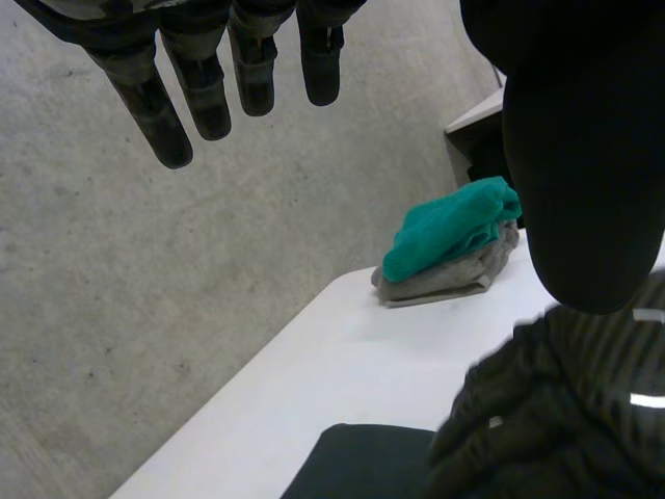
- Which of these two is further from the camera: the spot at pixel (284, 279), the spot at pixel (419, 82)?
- The spot at pixel (419, 82).
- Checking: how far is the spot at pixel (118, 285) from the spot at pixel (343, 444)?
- 43.1 centimeters.
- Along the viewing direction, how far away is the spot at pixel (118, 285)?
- 62.3 centimeters.
